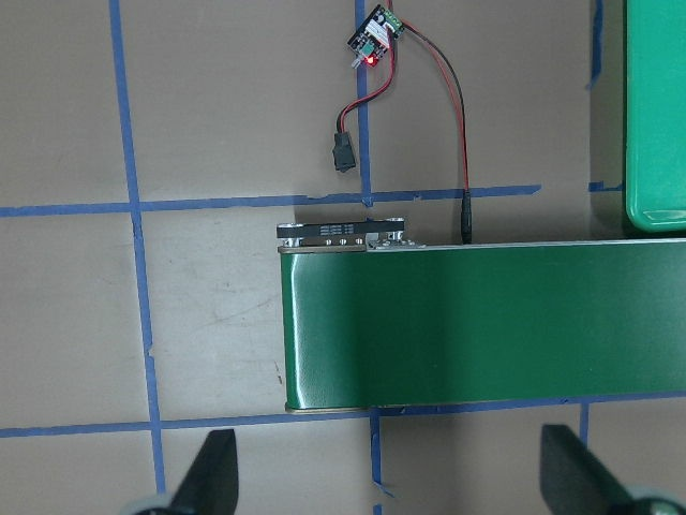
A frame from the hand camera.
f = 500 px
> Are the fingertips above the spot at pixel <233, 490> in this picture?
Yes.
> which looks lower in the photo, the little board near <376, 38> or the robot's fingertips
The robot's fingertips.
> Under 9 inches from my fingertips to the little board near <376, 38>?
No.
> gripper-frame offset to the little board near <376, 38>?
0.6 inches right, 9.3 inches up, 14.0 inches forward.
